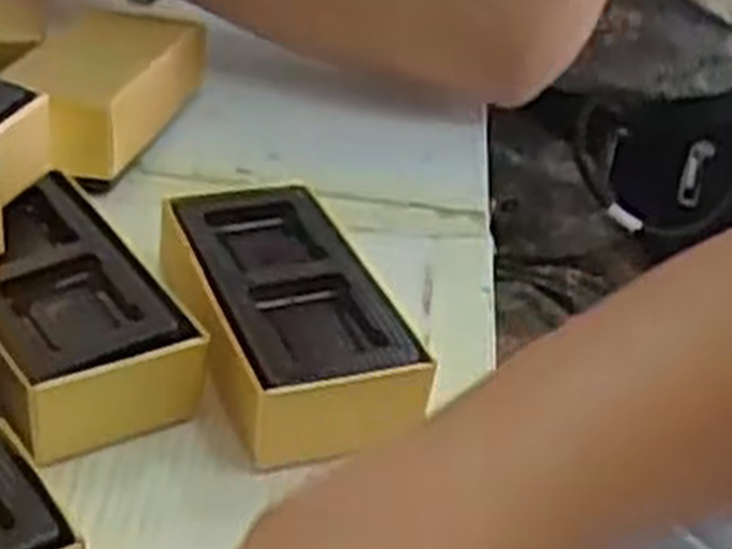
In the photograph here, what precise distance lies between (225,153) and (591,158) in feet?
1.048

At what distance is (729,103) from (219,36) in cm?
34.8

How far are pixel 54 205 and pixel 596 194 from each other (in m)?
0.442

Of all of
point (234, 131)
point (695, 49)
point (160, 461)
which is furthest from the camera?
point (695, 49)

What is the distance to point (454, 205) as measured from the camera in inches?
20.75

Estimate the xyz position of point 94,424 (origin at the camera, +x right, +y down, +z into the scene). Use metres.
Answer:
(-0.081, 0.045, 0.376)

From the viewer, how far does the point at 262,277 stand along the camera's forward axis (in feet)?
1.372

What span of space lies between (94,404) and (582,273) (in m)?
0.500

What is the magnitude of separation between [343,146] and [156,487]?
229 millimetres

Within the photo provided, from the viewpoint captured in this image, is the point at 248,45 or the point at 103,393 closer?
the point at 103,393

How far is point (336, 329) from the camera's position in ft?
1.325

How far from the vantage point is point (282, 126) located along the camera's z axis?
0.569 meters

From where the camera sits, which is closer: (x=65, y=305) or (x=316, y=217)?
(x=65, y=305)

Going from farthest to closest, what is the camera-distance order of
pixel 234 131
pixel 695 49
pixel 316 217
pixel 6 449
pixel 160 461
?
pixel 695 49 → pixel 234 131 → pixel 316 217 → pixel 160 461 → pixel 6 449

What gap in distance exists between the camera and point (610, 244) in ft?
2.628

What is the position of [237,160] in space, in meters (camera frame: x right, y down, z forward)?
(-0.054, -0.048, 0.535)

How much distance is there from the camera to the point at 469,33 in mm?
564

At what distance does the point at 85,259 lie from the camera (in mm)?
404

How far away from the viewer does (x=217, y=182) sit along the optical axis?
0.525m

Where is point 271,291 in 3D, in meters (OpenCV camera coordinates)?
(-0.031, 0.006, 0.413)

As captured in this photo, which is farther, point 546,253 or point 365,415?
point 546,253

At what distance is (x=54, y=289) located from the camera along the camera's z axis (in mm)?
398

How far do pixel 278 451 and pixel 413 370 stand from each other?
0.155 feet
